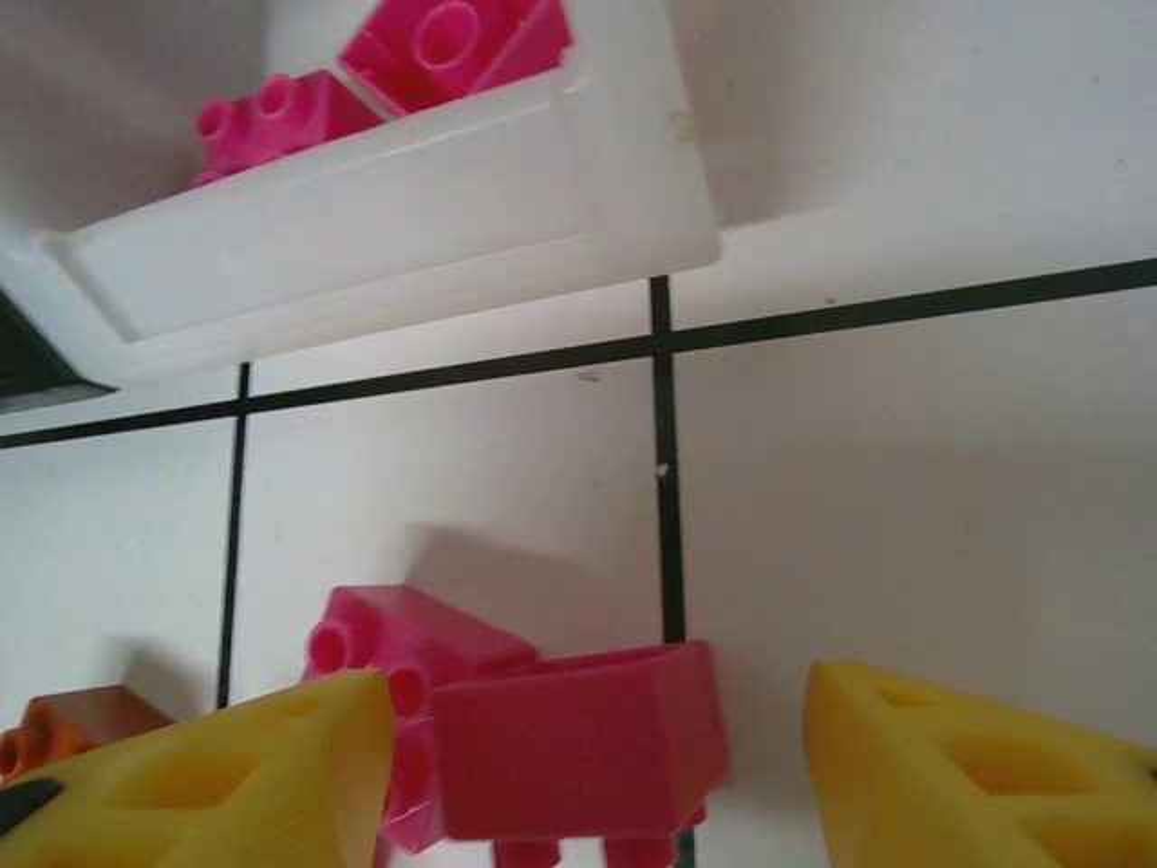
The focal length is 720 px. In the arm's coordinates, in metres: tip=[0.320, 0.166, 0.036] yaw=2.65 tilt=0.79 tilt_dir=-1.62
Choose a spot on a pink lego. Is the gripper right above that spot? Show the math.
Pink lego: pixel (579, 724)
Going straight down, the gripper lands at: (593, 705)
Gap right in the picture ~ 0.001 m
Gap up in the picture ~ -0.002 m
Picture right, in the arm's axes = (cos(yaw), sin(yaw)) = (cos(2.65), sin(2.65)) = (-0.882, 0.472)
Picture up, in the arm's axes = (-sin(yaw), cos(yaw)) = (-0.472, -0.882)
Move = gap right * picture right + gap up * picture up = 0.001 * (-0.882, 0.472) + (-0.002) * (-0.472, -0.882) = (0.000, 0.002) m
New position = tip + move = (0.320, 0.166) + (0.000, 0.002) = (0.320, 0.168) m
Distance to move = sqrt(0.000**2 + 0.002**2) = 0.002 m
Lined up (within 0.02 m)? 0.002 < 0.02, so yes
